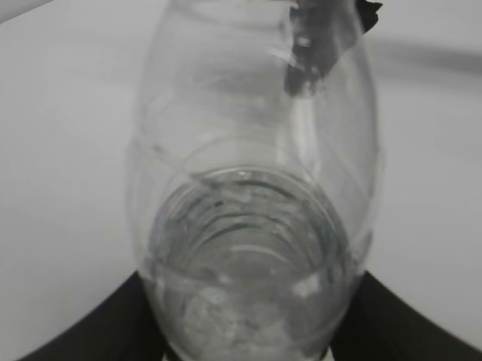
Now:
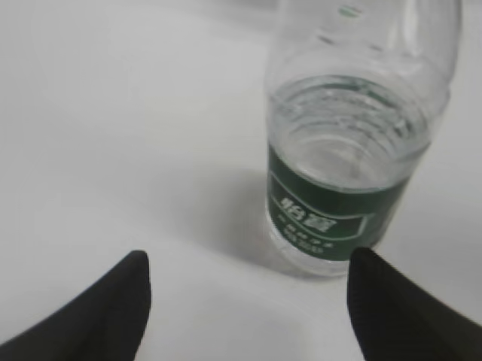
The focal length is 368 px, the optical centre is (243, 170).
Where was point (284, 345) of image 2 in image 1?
out of view
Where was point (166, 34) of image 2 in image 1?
[74, 109]
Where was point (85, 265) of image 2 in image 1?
out of view
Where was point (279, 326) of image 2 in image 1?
out of view
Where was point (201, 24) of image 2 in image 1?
[118, 99]
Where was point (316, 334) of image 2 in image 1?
out of view
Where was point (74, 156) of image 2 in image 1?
out of view
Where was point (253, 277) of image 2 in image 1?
out of view
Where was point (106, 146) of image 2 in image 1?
out of view
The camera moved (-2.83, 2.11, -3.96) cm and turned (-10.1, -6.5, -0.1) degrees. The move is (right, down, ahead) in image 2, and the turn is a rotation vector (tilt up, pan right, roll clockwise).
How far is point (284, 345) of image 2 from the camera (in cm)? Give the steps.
Match in image 1: out of view, so can't triangulate
Estimated depth ≈ 18.1 cm
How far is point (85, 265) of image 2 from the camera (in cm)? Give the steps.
Match in image 1: out of view, so can't triangulate
Estimated depth ≈ 20.3 cm
